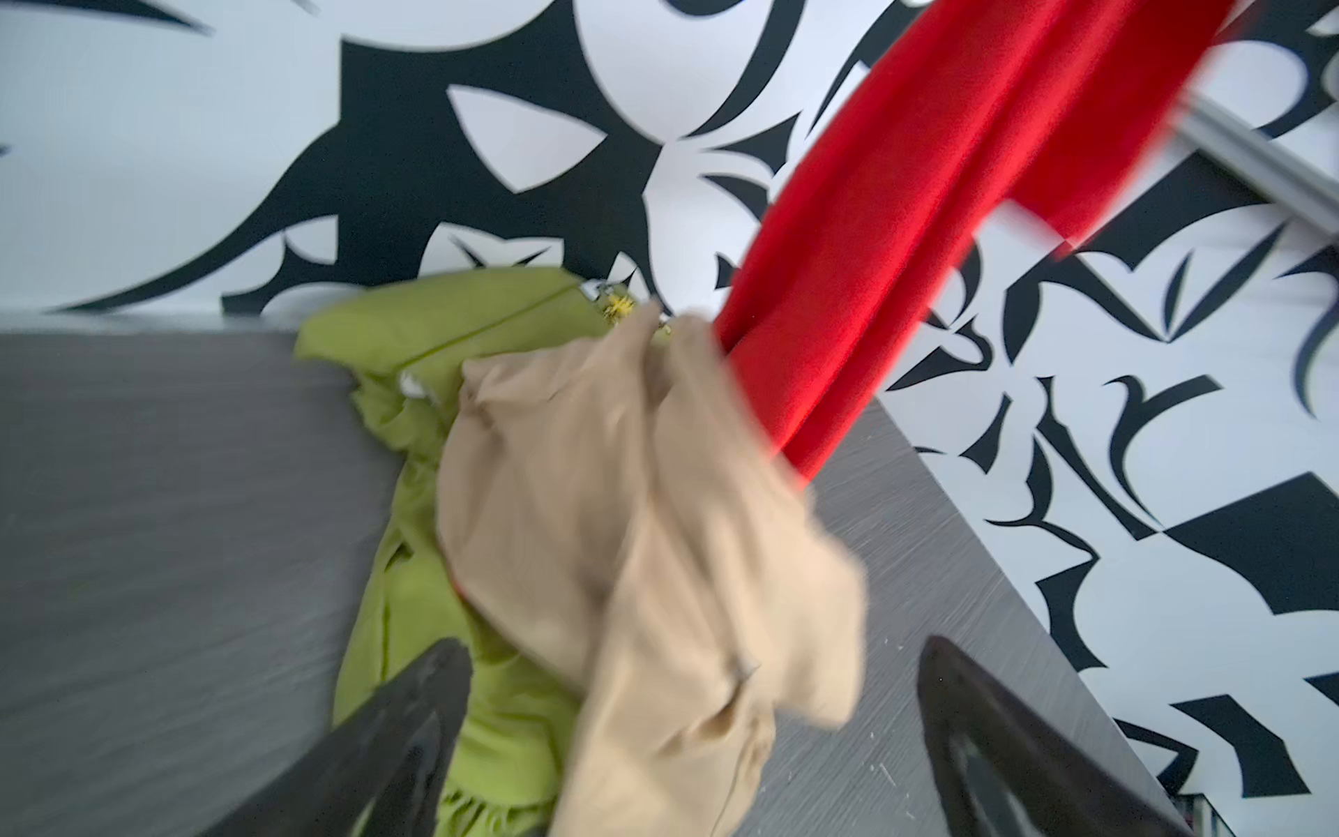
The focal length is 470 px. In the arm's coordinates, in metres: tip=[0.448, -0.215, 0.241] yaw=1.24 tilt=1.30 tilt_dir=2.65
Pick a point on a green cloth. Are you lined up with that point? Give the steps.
Green cloth: pixel (411, 329)
Going straight down, the gripper lands at: (475, 808)
Gap right in the picture ≈ -0.117 m
Gap up in the picture ≈ 0.235 m
Picture right, in the arm's axes = (cos(yaw), sin(yaw)) = (cos(1.24), sin(1.24)) = (0.325, 0.946)
Picture up, in the arm's axes = (-sin(yaw), cos(yaw)) = (-0.946, 0.325)
Move = gap right * picture right + gap up * picture up = -0.117 * (0.325, 0.946) + 0.235 * (-0.946, 0.325) = (-0.260, -0.034) m
New position = tip + move = (0.448, -0.215) + (-0.260, -0.034) = (0.188, -0.249) m
Length of the move = sqrt((-0.260)^2 + (-0.034)^2) = 0.262 m
Lined up (within 0.02 m)? 0.262 >= 0.02, so no
